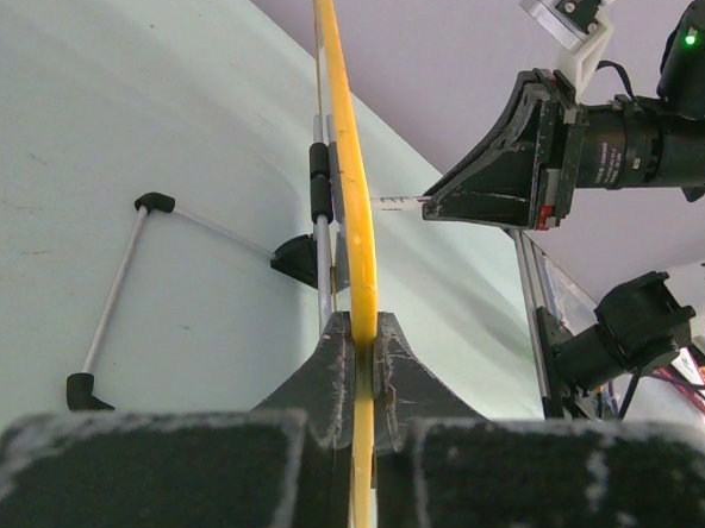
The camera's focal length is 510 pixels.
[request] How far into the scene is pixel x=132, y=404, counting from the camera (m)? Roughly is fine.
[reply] 0.25 meters
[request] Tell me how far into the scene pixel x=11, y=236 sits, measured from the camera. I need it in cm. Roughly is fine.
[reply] 26 centimeters
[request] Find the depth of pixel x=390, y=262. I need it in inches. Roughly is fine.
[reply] 19 inches
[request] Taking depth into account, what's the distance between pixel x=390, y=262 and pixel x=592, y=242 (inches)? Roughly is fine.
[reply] 20 inches
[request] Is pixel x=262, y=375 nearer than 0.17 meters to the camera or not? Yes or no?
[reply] no
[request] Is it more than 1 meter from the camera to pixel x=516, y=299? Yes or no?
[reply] no
